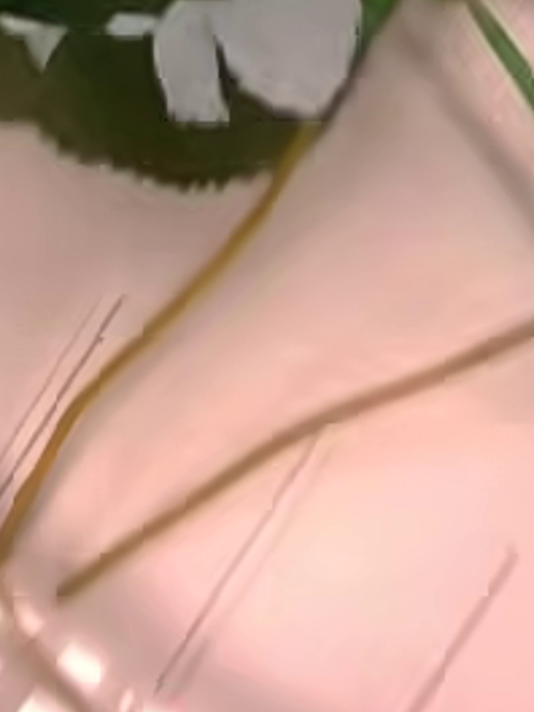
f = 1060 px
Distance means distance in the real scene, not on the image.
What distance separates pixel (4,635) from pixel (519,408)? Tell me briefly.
approx 5.2 inches

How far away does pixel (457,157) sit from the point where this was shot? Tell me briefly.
Around 9.5 inches.

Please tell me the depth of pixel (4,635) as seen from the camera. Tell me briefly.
Somewhere near 10.3 inches.

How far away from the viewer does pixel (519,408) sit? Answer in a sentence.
I'd say 9.7 inches.

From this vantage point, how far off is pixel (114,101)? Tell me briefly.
Looks like 9.6 inches.

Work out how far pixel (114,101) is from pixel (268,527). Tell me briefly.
Close to 4.2 inches.

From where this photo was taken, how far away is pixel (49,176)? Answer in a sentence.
I'd estimate 9.8 inches.

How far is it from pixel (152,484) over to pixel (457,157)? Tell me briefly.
roughly 4.1 inches

